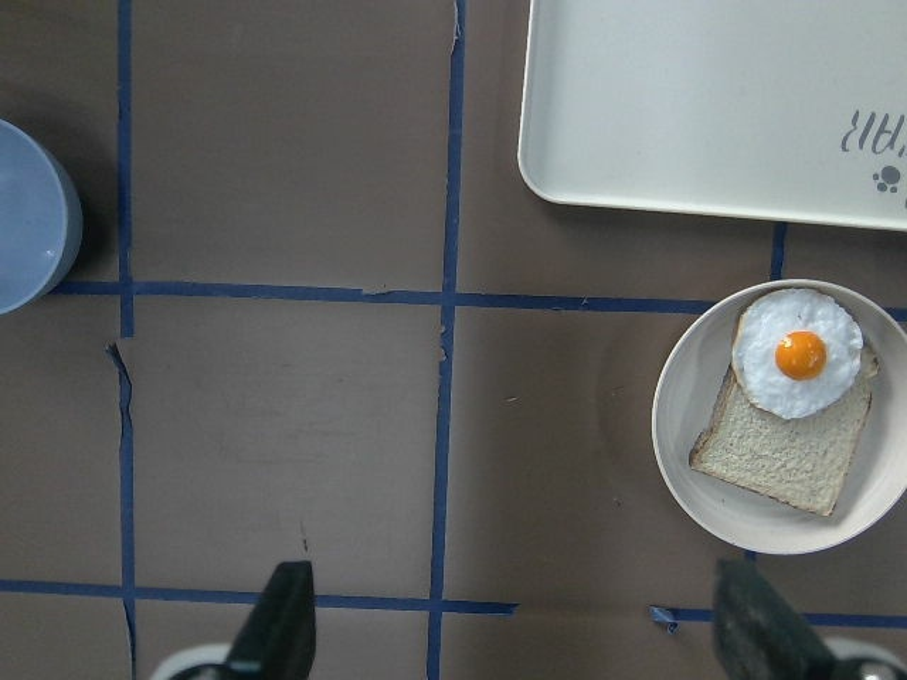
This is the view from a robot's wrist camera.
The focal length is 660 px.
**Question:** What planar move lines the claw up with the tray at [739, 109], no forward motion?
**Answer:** 0.187 m right / 0.188 m up

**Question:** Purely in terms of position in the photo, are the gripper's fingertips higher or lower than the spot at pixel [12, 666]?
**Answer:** higher

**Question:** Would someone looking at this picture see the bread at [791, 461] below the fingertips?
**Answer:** no

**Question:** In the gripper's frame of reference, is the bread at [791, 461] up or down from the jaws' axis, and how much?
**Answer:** 0.064 m down

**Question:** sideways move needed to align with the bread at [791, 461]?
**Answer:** 0.227 m right

